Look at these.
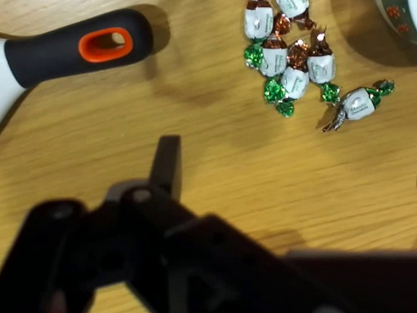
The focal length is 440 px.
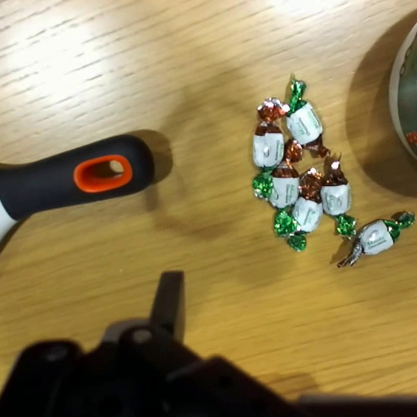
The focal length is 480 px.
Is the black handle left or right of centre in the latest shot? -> left
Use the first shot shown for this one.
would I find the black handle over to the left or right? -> left
